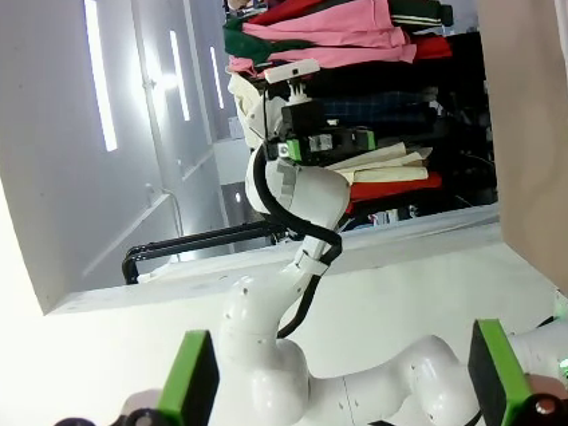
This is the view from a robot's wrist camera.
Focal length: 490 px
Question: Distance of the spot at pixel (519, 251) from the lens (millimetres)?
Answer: 905 millimetres

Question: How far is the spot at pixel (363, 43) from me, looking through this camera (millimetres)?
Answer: 1740 millimetres

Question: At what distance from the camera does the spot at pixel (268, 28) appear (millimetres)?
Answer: 1813 millimetres

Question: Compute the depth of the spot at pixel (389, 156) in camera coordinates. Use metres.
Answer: 2.022 metres

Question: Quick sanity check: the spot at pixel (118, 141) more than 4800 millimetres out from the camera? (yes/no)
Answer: No

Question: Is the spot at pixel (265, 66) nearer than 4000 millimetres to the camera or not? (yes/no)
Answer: Yes

